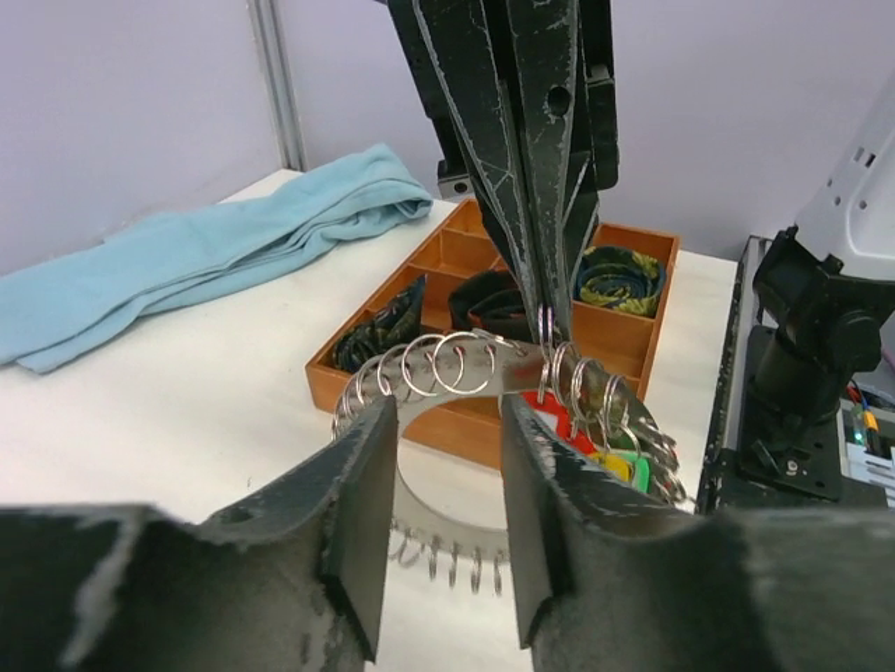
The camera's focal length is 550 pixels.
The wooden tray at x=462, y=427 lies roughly 10.3 in from the fingertips.
